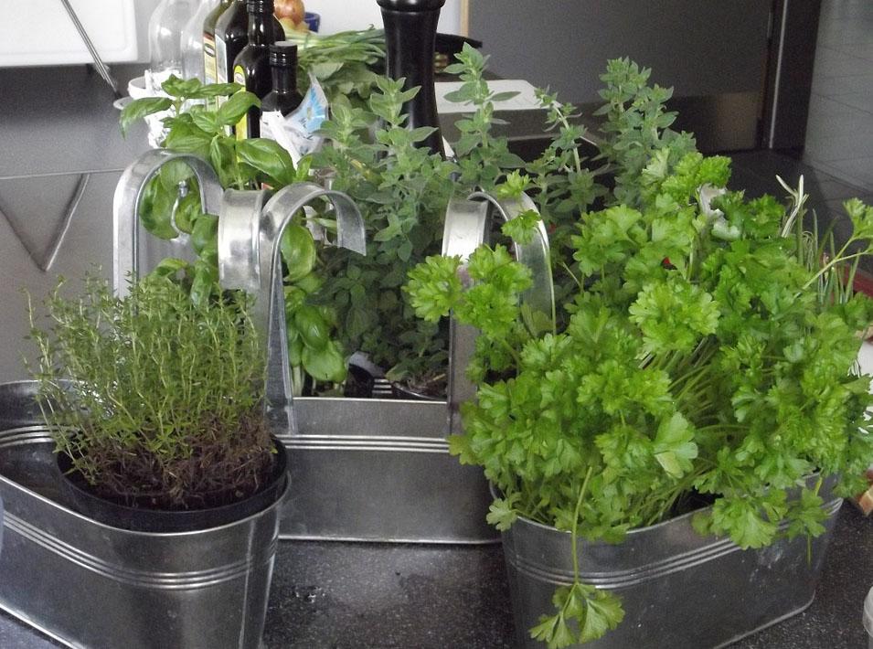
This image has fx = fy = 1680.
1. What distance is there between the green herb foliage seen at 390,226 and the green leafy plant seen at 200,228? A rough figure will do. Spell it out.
fourteen centimetres
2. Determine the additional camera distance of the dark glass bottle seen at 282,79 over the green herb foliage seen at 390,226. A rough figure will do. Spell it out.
forty-two centimetres
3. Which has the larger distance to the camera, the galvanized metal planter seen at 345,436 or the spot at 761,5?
the spot at 761,5
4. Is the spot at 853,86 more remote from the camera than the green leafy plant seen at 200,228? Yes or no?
yes
